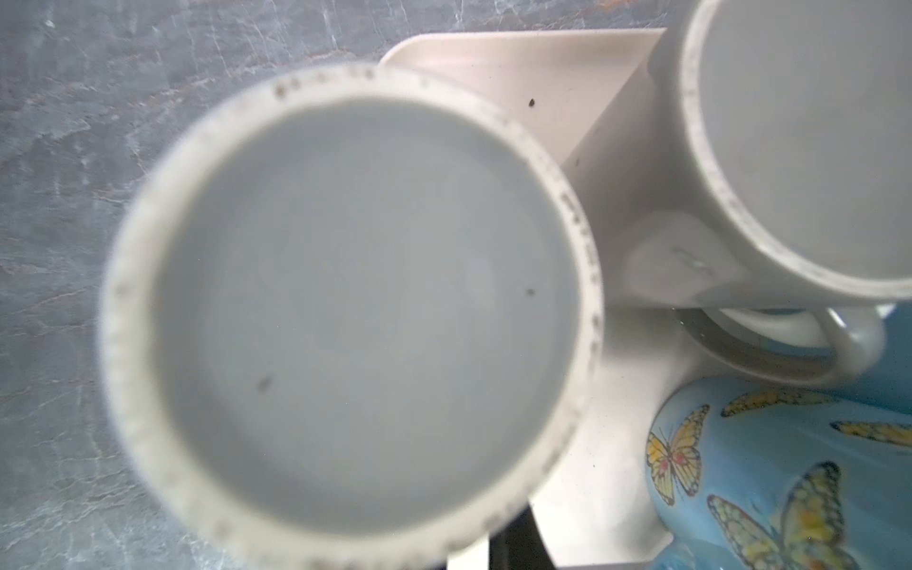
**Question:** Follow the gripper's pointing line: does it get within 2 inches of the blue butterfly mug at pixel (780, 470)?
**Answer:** No

